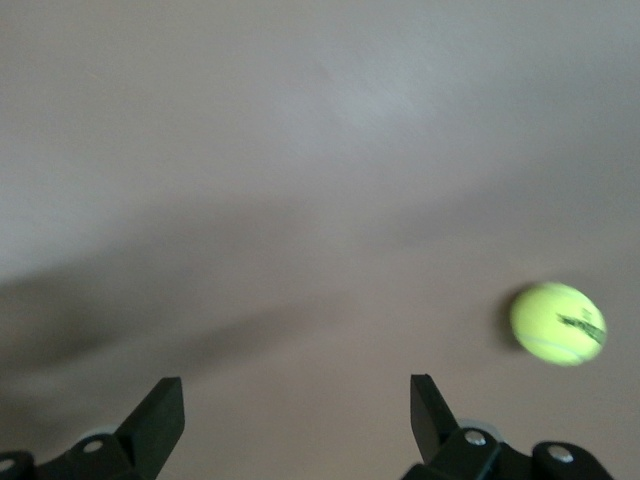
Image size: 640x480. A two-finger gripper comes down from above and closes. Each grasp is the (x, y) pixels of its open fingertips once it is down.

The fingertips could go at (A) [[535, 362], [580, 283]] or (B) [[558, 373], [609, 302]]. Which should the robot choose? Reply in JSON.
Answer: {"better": "A", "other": "slips"}

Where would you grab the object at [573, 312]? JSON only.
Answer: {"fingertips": [[524, 361], [576, 276]]}

